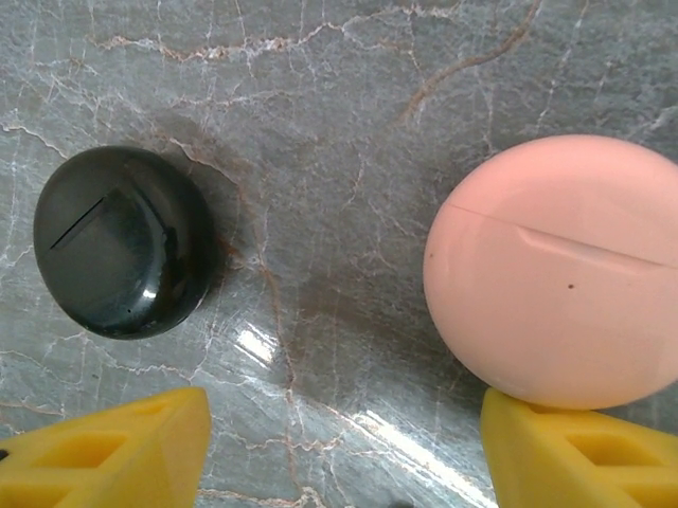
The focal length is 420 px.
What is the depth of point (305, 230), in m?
0.10
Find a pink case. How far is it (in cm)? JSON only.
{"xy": [555, 270], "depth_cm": 6.9}
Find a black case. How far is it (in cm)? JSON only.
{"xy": [122, 241], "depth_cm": 9.7}
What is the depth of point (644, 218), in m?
0.06
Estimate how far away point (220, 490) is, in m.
0.12
